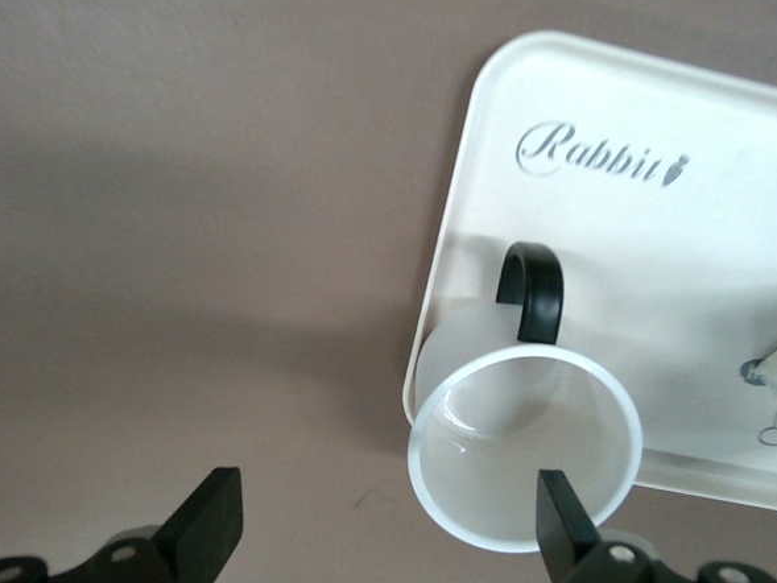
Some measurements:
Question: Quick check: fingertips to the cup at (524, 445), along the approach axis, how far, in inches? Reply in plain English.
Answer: Along the tool axis, the cup at (524, 445) sits beyond the tool tip by 4.7 inches.

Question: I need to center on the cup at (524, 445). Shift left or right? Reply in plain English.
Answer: Horizontally, the cup at (524, 445) is offset from the gripper to the right.

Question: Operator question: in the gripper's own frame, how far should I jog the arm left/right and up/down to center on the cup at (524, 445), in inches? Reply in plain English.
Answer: The in-plane displacement from the gripper axis to the cup at (524, 445) amounts to 2.7 inches to the right and 1.0 inches down.

